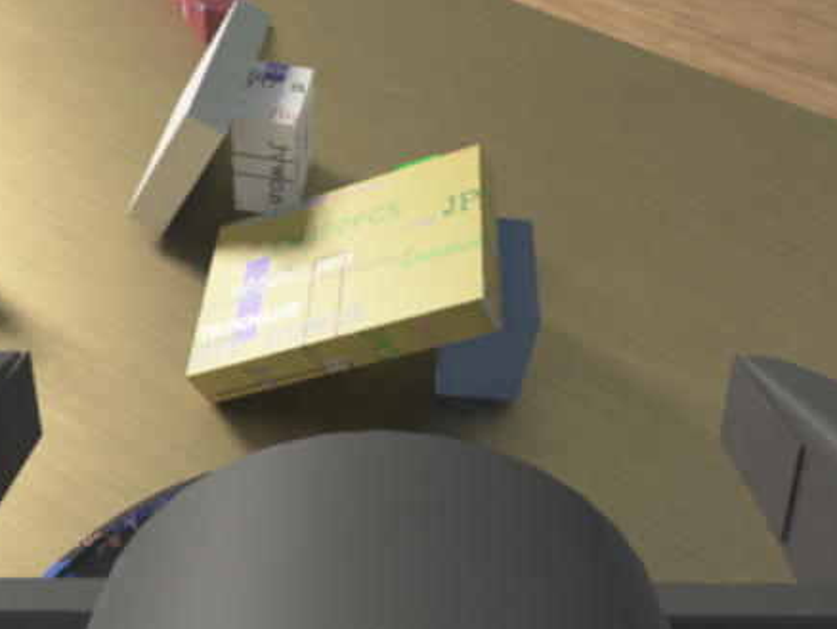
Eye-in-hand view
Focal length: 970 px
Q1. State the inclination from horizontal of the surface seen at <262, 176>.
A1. ~90°.

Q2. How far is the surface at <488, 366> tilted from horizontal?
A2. ~90°.

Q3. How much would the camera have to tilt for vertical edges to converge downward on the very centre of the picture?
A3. ~42°.

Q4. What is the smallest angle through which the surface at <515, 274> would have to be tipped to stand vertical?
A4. ~90°.

